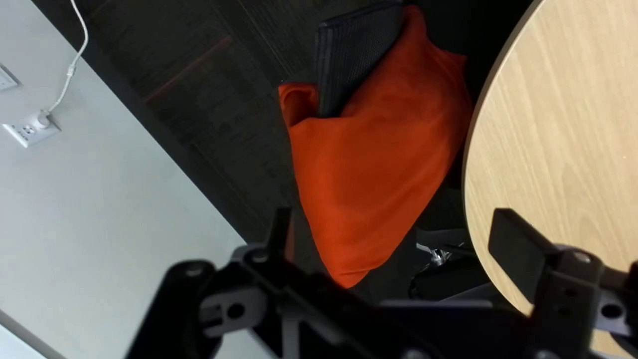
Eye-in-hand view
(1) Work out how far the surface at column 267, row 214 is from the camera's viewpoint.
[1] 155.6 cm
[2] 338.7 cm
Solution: [1] 155.6 cm
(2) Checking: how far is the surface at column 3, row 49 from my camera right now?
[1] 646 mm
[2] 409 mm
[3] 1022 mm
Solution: [3] 1022 mm
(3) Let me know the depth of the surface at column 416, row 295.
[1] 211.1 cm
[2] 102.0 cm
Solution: [2] 102.0 cm
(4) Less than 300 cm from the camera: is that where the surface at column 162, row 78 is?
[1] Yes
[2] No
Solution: [1] Yes
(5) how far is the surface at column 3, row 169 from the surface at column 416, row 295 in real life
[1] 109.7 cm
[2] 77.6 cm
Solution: [1] 109.7 cm
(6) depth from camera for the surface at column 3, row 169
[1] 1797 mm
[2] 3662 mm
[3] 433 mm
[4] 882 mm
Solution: [4] 882 mm
